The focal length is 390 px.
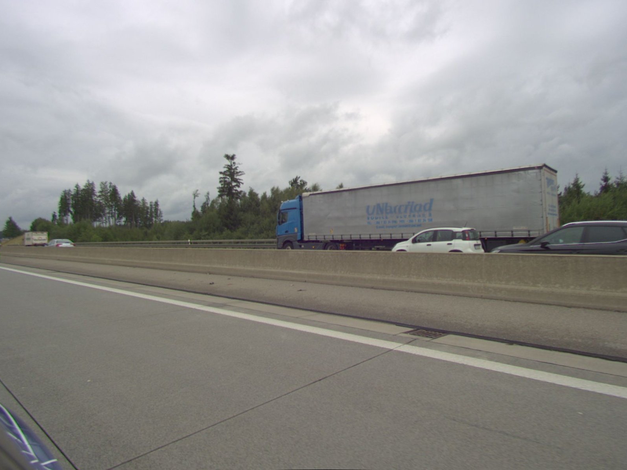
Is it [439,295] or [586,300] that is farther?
[439,295]

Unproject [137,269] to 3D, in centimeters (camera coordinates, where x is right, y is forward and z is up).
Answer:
(-811, 1837, -154)

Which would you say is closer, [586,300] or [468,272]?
[586,300]

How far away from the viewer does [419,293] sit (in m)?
8.60

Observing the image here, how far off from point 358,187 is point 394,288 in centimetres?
1297

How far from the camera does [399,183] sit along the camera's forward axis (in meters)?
19.8

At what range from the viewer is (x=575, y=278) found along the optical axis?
670 centimetres

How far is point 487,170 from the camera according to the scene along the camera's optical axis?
1680 centimetres

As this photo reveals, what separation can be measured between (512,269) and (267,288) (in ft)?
20.6

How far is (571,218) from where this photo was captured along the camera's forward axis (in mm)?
14661

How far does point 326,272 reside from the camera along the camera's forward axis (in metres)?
10.7

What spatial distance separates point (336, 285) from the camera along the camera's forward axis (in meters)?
10.3

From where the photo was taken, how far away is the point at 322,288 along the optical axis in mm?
10212

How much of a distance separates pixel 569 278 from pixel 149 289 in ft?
36.1

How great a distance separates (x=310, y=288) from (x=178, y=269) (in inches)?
312

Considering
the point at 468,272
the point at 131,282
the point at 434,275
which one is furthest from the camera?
the point at 131,282

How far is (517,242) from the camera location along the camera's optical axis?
42.0 ft

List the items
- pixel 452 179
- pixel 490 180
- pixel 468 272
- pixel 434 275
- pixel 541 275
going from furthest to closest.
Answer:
pixel 452 179
pixel 490 180
pixel 434 275
pixel 468 272
pixel 541 275

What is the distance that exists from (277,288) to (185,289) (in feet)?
9.75

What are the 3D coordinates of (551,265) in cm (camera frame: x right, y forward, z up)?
(438, 701, -54)

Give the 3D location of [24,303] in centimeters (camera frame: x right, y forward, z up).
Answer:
(-704, 980, -162)

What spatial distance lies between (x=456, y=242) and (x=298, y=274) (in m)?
6.47
